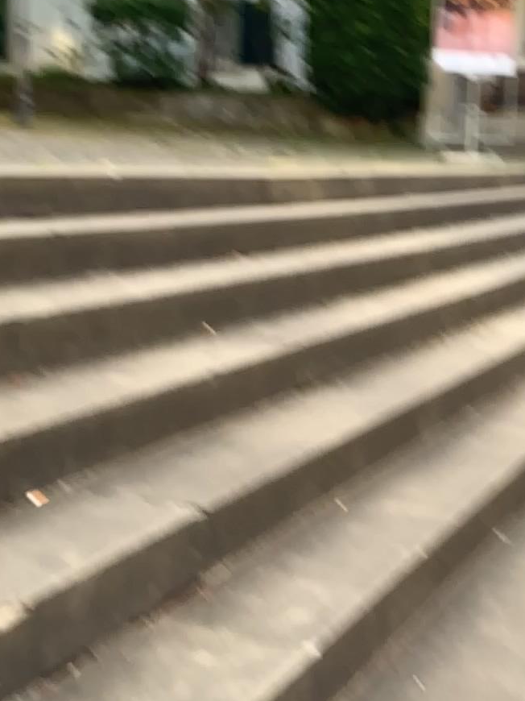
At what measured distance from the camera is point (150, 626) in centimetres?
237

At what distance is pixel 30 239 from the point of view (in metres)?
3.90

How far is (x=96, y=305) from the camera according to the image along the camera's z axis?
144 inches

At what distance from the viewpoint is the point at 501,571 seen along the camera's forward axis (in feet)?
10.5

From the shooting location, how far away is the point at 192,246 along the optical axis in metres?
4.63

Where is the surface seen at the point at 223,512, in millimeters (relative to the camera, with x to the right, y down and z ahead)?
(-85, 357, 2898)

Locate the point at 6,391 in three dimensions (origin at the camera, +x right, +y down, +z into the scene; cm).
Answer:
(-57, 9, 296)

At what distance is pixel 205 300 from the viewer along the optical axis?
13.5 ft

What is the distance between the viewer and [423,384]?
438 cm

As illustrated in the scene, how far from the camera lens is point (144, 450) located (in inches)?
117

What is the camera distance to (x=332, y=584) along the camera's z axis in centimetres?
287
